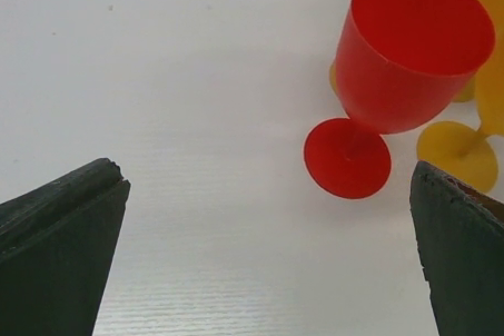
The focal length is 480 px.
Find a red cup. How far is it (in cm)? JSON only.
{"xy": [420, 38], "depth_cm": 31.0}
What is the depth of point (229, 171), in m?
0.38
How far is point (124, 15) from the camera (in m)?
0.45
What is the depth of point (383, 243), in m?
0.37
